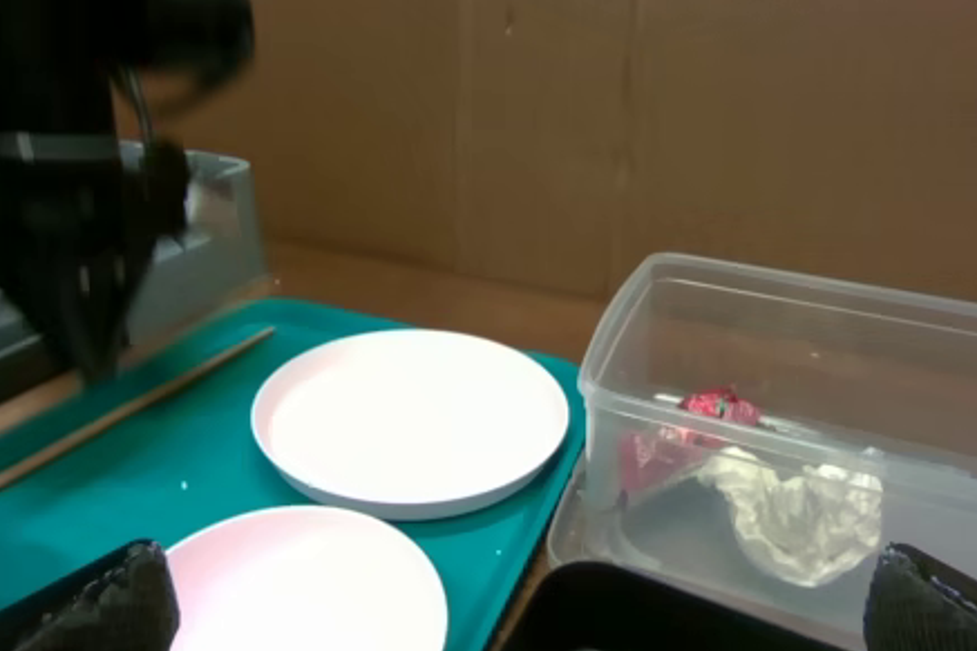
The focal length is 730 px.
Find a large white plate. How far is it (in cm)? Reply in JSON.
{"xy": [412, 417], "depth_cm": 44.8}
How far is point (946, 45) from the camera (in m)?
0.49
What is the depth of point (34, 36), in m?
0.30
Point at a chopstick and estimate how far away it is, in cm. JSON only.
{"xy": [162, 392], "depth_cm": 46.0}
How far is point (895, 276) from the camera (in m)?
0.56
